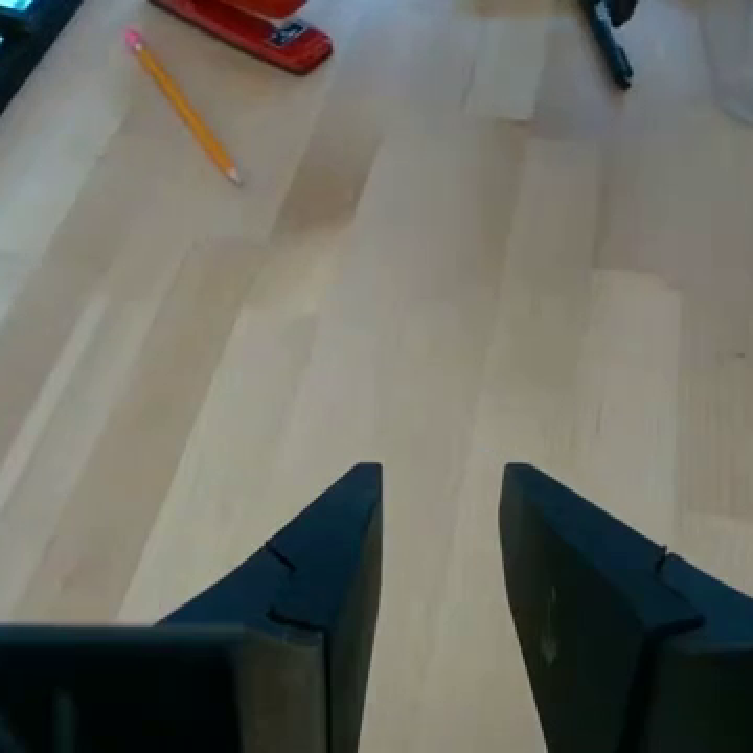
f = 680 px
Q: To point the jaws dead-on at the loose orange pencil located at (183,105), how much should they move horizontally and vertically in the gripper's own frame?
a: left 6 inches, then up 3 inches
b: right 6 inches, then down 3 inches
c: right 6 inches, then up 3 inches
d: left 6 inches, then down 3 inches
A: a
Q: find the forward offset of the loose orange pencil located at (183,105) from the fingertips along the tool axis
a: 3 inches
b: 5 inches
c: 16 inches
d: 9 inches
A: c
